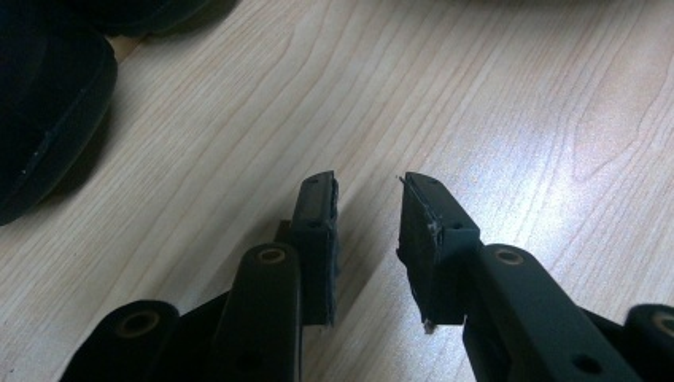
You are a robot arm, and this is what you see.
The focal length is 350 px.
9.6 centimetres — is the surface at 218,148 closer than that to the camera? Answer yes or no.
no

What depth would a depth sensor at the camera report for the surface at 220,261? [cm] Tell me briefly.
About 12.5 centimetres from the camera.

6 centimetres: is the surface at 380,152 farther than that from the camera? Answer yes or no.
yes

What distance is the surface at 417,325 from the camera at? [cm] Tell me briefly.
Approximately 12.1 centimetres.

